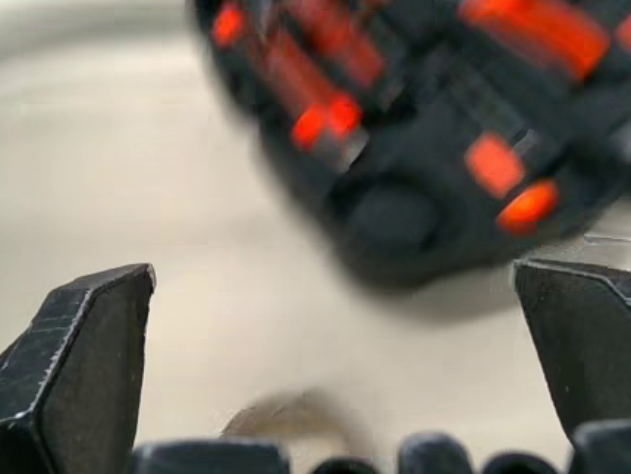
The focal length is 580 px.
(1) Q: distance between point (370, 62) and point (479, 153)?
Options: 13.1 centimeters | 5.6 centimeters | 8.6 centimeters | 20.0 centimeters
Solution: 8.6 centimeters
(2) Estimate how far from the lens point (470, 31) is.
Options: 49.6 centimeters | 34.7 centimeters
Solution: 34.7 centimeters
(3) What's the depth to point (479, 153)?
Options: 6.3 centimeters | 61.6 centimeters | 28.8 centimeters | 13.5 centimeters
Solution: 28.8 centimeters
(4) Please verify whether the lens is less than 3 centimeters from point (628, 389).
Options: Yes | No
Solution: No
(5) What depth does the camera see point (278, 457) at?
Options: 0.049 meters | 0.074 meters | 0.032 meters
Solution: 0.049 meters
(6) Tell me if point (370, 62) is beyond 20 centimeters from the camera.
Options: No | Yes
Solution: Yes
